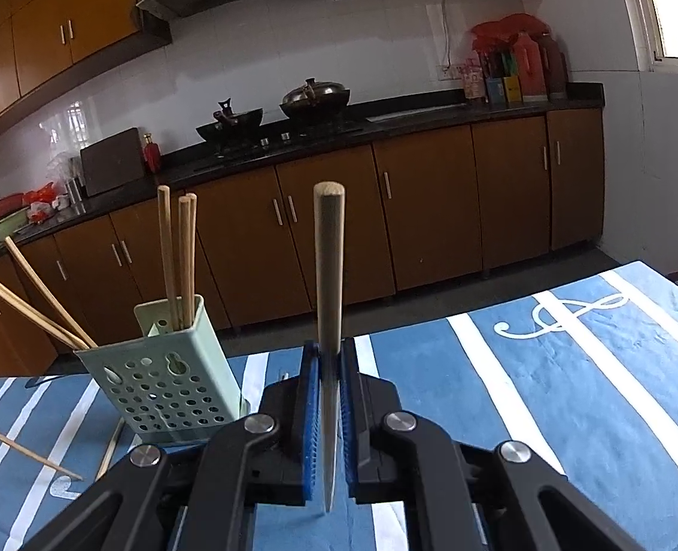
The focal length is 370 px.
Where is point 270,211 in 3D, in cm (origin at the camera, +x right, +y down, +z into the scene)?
(-26.3, -24.8, 139.8)

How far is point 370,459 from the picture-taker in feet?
0.225

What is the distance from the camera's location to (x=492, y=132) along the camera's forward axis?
4.323ft

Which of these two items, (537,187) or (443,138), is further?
(537,187)

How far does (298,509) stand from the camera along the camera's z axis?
0.847ft

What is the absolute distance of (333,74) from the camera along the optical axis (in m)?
1.680

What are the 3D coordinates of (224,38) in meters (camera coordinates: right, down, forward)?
(-0.583, -1.211, 1.546)

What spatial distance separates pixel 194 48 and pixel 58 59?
733mm

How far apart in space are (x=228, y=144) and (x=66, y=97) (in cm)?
122.4

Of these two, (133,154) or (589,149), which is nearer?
(589,149)

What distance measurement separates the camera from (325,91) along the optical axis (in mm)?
1393

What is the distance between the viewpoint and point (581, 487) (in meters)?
0.208

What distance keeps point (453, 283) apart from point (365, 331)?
0.503 meters

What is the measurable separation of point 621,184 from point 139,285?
2270 mm

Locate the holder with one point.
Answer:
(159,384)

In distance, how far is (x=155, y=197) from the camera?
1.325 meters

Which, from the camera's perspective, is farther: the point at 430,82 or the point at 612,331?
the point at 430,82

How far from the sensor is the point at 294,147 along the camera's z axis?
134.2cm
